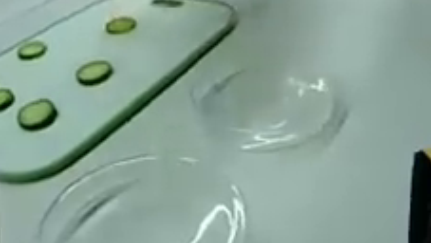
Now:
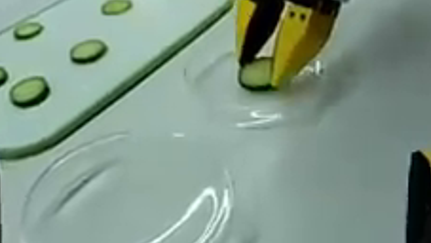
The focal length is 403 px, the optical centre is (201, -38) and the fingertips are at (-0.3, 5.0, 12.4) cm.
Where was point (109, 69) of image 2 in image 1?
[115, 91]
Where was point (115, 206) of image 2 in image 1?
[126, 230]
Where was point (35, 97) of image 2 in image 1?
[42, 120]
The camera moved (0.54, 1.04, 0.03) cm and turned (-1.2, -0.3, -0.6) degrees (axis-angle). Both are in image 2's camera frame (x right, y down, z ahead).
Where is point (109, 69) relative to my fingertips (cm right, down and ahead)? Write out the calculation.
In image 1: (115, 91)
Lens distortion: too large to triangulate
Depth by eye ≈ 30.8 cm
Right of the camera ≈ -7.4 cm
Down from the camera ≈ 8.6 cm
Offset = (right, down, depth) - fingertips = (-7.4, 8.6, 30.8) - (-0.3, 5.0, 12.4) = (-7.1, 3.6, 18.4) cm
Is that point where the fingertips would close? no
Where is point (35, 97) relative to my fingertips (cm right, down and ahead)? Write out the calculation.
In image 1: (42, 120)
Lens distortion: too large to triangulate
Depth by eye ≈ 27.2 cm
Right of the camera ≈ -12.5 cm
Down from the camera ≈ 10.2 cm
Offset = (right, down, depth) - fingertips = (-12.5, 10.2, 27.2) - (-0.3, 5.0, 12.4) = (-12.2, 5.2, 14.8) cm
Is that point where the fingertips would close? no
